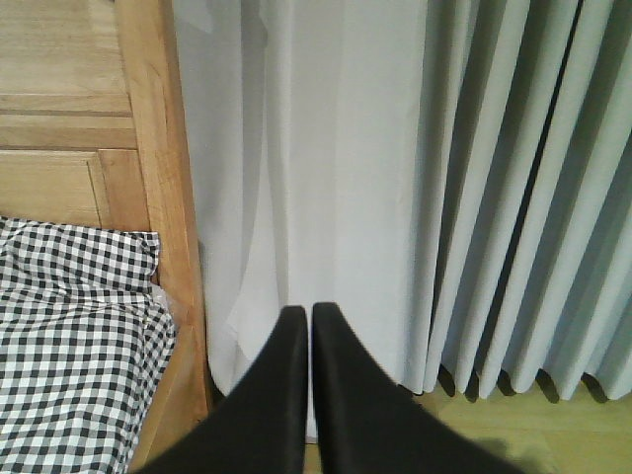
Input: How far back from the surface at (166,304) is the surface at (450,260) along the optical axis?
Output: 20.3 centimeters
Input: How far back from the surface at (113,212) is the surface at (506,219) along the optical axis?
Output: 19.8 centimeters
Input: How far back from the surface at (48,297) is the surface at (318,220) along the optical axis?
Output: 16.2 centimeters
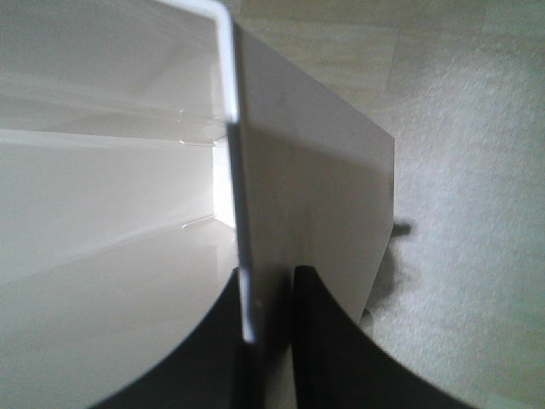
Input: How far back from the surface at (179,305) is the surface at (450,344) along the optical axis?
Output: 29.4 centimeters
